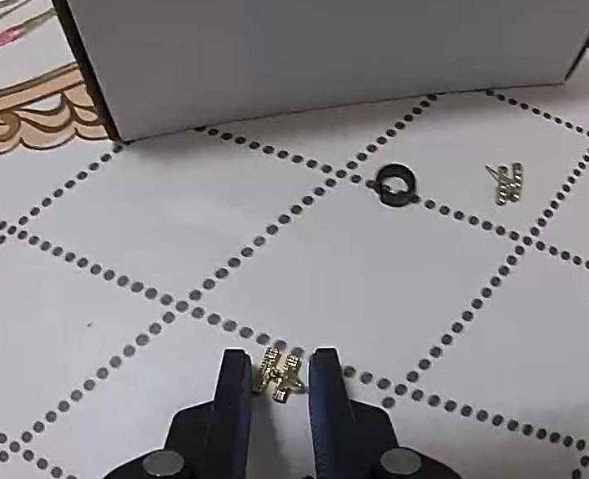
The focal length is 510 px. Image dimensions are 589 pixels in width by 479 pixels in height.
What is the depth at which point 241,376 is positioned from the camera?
11.3 cm

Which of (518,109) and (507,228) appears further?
(518,109)

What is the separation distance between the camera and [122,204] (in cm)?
15.0

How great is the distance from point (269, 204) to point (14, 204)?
8.3 cm

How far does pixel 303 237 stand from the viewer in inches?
5.77

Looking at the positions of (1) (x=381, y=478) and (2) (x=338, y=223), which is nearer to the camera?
(1) (x=381, y=478)

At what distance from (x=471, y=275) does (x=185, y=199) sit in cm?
8.8

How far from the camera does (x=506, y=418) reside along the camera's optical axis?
0.125m

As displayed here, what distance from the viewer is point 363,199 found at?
15.3 centimetres

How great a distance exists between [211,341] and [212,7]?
8.7 centimetres

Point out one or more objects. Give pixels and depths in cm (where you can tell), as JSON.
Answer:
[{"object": "small gold earring", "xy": [280, 373], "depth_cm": 12.9}, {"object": "white cardboard box", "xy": [339, 29], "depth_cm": 13.6}, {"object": "black ring", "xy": [391, 183]}]

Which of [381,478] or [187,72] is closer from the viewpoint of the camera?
[381,478]

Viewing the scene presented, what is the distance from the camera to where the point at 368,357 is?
0.132m

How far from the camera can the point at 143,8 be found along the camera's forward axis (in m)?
0.114

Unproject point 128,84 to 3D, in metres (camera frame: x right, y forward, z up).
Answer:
(-0.048, 0.137, 0.044)

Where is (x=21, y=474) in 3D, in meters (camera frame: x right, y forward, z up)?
(-0.072, 0.113, -0.063)

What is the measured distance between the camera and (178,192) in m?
0.152
